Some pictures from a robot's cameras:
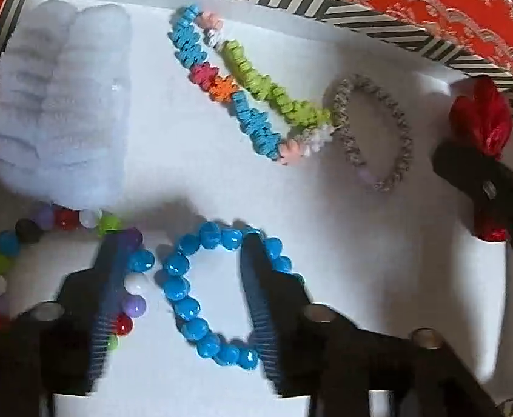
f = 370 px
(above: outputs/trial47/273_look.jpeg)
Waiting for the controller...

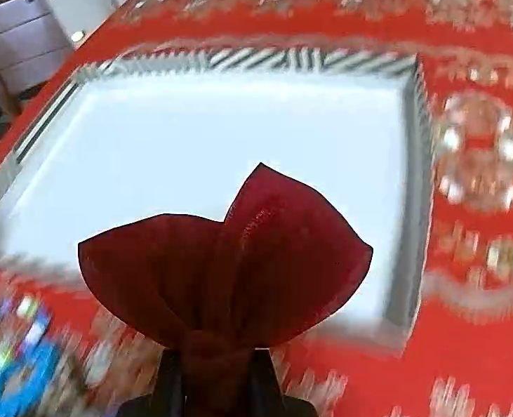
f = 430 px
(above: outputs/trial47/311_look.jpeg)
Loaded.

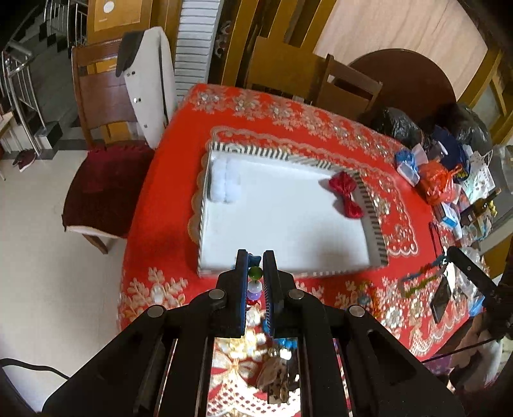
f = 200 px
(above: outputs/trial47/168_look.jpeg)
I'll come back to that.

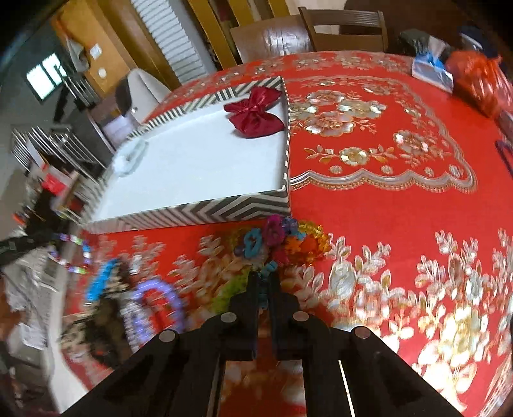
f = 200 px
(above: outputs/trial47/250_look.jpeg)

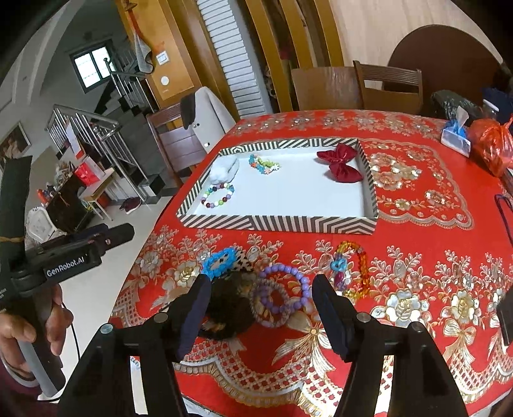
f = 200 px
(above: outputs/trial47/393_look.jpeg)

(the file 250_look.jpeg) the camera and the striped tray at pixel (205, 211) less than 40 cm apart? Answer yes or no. yes
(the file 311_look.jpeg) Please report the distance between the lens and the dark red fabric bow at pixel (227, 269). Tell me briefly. Approximately 11.8 cm.
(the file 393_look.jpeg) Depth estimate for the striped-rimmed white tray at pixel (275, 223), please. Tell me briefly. It's about 27.9 cm away.
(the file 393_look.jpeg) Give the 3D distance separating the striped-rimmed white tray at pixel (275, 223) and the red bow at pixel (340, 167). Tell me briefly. They're about 17.0 cm apart.
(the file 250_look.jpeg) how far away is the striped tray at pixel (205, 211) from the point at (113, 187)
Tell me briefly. Straight line: 27.0 cm.
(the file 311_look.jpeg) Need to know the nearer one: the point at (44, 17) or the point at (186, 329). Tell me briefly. the point at (186, 329)
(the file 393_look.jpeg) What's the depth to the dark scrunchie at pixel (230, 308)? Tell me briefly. 21.8 cm, roughly.
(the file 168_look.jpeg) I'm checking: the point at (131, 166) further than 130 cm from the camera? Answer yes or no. no
